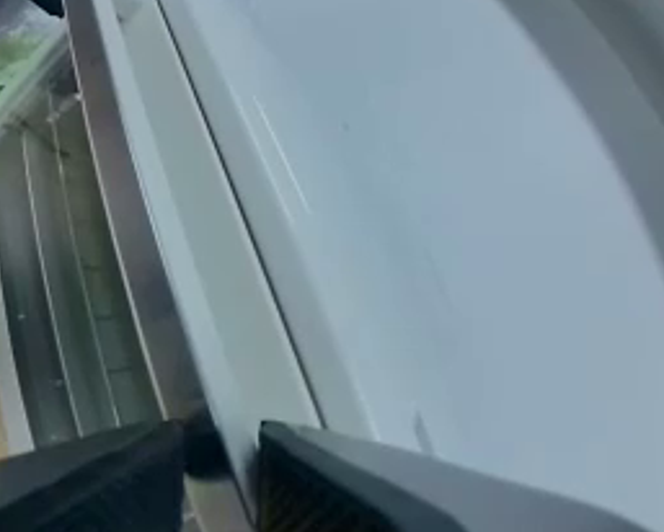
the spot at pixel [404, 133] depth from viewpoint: 56.2 cm
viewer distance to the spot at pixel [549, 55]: 51.5 cm
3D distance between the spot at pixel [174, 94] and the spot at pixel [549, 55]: 57.1 cm
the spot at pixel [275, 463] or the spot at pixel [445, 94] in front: the spot at pixel [275, 463]
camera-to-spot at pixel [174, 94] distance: 16.5 cm
